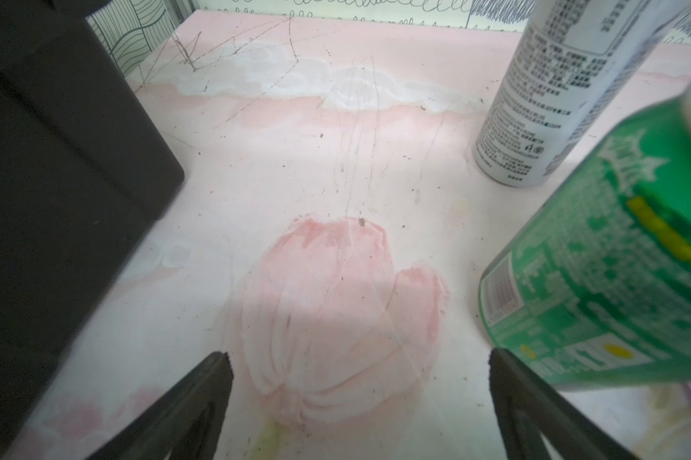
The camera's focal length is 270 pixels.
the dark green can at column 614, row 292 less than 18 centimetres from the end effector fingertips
Yep.
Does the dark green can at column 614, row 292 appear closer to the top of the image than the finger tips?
Yep.
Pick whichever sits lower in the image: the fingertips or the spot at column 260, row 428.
The spot at column 260, row 428.
